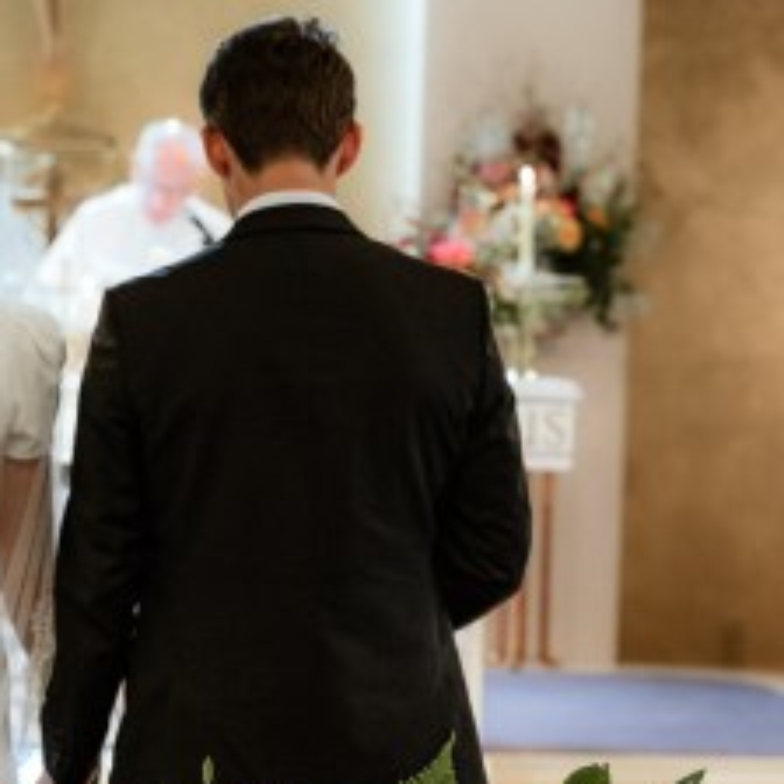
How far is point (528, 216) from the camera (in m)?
6.699
